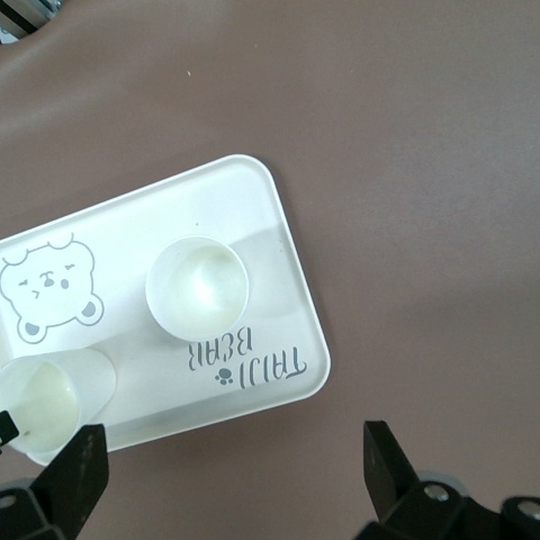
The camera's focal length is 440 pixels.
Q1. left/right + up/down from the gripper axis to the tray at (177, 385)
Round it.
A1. 7 cm left and 7 cm down

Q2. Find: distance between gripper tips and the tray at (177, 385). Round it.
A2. About 25 cm

